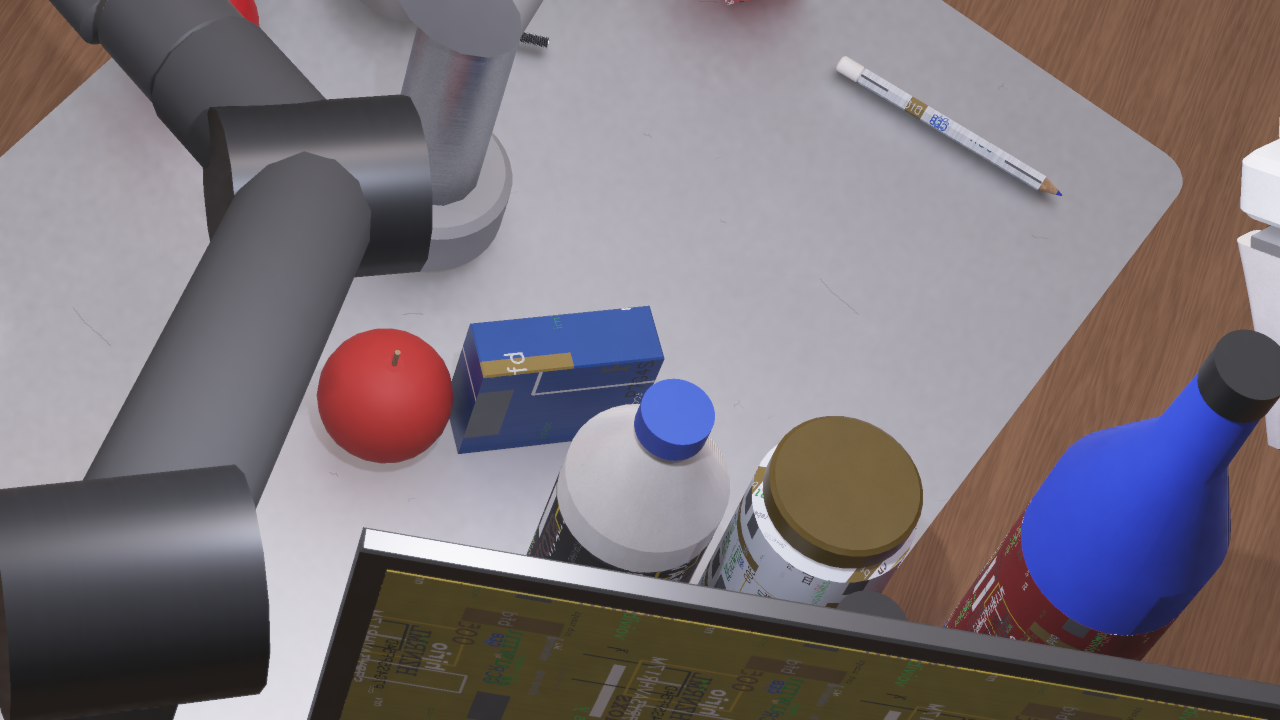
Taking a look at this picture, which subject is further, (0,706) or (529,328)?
(529,328)

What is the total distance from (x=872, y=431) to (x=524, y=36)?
1.100 ft

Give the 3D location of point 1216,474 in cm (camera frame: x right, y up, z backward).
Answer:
(22.0, -4.4, -111.1)

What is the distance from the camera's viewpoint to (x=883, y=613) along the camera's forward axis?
1.12m

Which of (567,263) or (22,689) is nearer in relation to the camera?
(22,689)

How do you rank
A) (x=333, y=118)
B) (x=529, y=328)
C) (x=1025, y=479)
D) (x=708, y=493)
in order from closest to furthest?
(x=333, y=118) < (x=708, y=493) < (x=529, y=328) < (x=1025, y=479)

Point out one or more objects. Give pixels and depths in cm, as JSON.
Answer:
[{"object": "jar", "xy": [821, 516], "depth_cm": 119.2}, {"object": "box", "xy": [549, 375], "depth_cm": 127.9}]

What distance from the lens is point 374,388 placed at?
1271 mm

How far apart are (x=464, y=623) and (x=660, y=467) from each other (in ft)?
1.01

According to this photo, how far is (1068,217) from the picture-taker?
4.827 ft

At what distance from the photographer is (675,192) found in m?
1.43

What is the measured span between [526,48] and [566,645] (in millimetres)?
634

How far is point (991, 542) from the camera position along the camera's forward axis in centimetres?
136.3

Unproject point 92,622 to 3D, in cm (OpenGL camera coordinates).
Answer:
(-14.9, -7.1, -79.3)

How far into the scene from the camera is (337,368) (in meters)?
1.28

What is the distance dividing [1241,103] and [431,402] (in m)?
0.51

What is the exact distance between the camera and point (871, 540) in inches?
46.91

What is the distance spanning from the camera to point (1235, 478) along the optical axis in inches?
55.57
